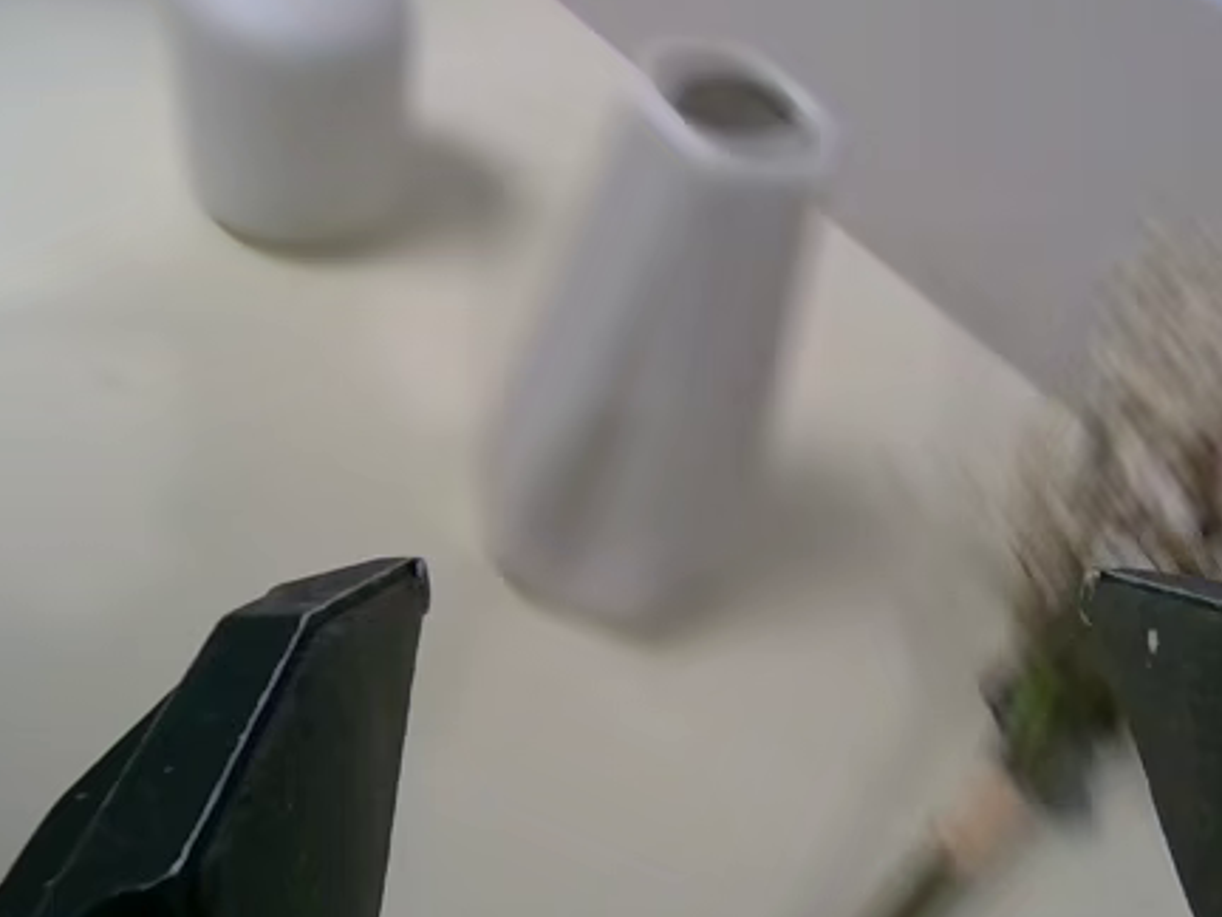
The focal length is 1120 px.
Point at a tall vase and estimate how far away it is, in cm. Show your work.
Pixel: (623, 451)
Edges: (579, 610), (754, 54)
Size in pixels = √((754 - 579)² + (610 - 54)²) = 583 px
Actual size ≈ 15.4 cm
Distance from the camera = focal length × actual size / size in pixels = 1120 × 15.4 / 583 = 29.6 cm
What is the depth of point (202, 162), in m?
0.353
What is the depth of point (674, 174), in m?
0.230
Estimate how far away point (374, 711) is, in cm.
8.9
